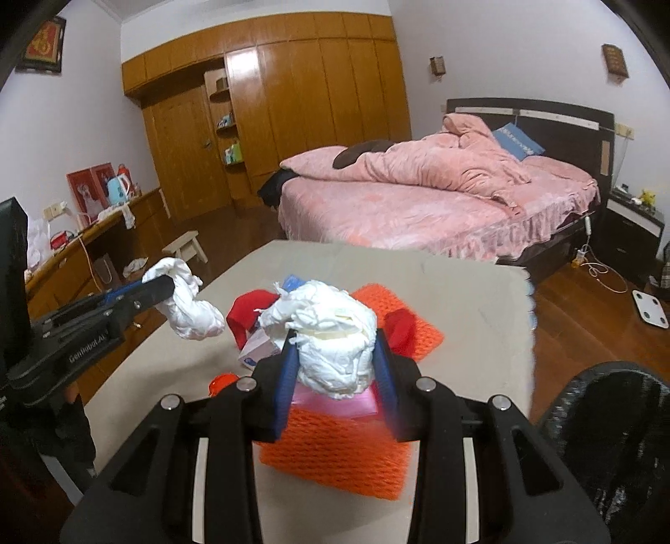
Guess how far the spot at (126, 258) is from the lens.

The spot at (126, 258) sits about 131.0 cm away.

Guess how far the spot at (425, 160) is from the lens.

The spot at (425, 160) sits about 96.0 cm away.

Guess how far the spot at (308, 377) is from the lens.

The spot at (308, 377) sits about 10.9 cm away.

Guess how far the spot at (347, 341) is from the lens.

The spot at (347, 341) sits about 10.7 cm away.

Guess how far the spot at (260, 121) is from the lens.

The spot at (260, 121) sits about 251.2 cm away.

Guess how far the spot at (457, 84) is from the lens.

The spot at (457, 84) sits about 200.0 cm away.

